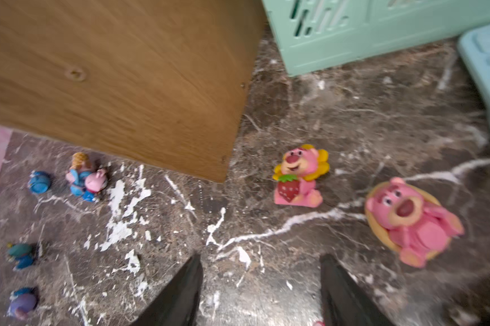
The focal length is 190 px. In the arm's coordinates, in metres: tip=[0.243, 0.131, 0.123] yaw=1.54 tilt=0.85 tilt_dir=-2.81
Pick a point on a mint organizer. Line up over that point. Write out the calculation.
Mint organizer: at (332, 27)
Where the gripper would land: (301, 245)
Error right in the image ≈ 0.050 m
Error up in the image ≈ 0.186 m
Image right, in the arm's axes = (cos(yaw), sin(yaw)) = (cos(1.54), sin(1.54)) = (0.031, 1.000)
Image up, in the arm's axes = (-sin(yaw), cos(yaw)) = (-1.000, 0.031)
Move = error right × image right + error up × image up = 0.050 × (0.031, 1.000) + 0.186 × (-1.000, 0.031) = (-0.184, 0.056) m
Target = tip + move = (0.243, 0.131) + (-0.184, 0.056) = (0.059, 0.187) m
Length of the move = √((-0.184)² + 0.056²) = 0.192 m
Lined up already (within 0.02 m)? 0.192 ≥ 0.02, so no
